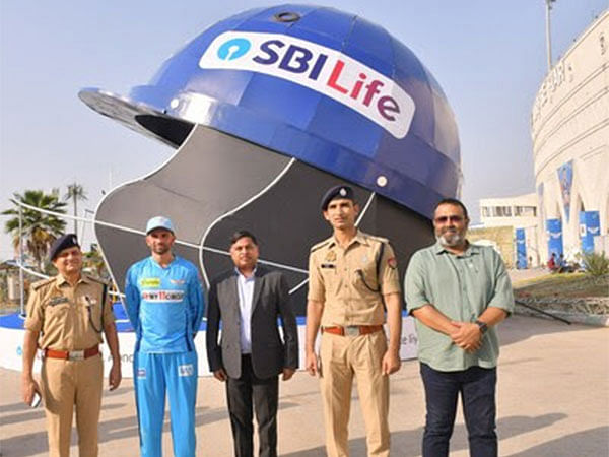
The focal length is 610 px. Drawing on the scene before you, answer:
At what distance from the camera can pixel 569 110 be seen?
44.1 metres

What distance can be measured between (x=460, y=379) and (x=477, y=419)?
268 millimetres

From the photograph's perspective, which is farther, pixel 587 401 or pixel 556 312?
pixel 556 312

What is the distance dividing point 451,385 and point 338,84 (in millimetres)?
5518

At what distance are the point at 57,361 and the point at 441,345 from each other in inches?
98.1

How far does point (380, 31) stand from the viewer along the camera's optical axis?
9602 millimetres

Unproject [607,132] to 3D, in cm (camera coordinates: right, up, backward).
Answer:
(1803, 571, -3625)

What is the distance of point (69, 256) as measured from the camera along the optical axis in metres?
4.14

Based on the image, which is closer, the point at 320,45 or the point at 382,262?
the point at 382,262

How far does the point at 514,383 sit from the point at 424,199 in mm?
2898

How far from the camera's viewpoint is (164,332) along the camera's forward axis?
4.29 metres

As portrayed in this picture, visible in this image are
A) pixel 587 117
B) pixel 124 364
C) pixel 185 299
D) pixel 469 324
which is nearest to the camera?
pixel 469 324

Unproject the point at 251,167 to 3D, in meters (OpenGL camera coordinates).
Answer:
(-0.74, 0.85, -8.48)

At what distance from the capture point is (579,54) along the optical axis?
3969 cm

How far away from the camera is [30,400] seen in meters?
4.03

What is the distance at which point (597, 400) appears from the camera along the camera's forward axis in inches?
256

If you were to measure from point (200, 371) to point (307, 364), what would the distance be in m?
4.35

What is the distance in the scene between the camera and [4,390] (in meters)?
7.64

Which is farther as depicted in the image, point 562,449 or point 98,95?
point 98,95

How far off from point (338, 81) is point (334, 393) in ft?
17.4

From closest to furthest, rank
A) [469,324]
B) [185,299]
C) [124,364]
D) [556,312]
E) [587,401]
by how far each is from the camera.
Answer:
[469,324], [185,299], [587,401], [124,364], [556,312]

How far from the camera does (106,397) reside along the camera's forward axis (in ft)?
23.7

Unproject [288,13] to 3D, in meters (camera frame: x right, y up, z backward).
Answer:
(-0.24, 3.26, -9.25)
